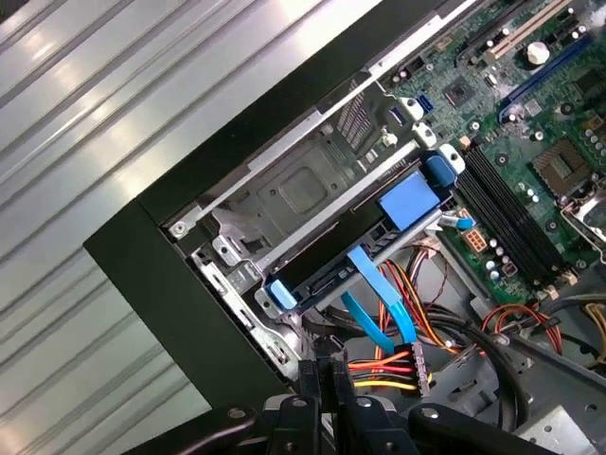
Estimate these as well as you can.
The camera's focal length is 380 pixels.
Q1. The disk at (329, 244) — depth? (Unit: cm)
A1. Around 20.0 cm.

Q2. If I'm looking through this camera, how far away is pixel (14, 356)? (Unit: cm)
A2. Around 35.9 cm.

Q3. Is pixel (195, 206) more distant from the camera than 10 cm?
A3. Yes.

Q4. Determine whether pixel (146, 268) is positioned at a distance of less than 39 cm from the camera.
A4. Yes.

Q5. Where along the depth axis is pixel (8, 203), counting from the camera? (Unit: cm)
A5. Around 35.7 cm.

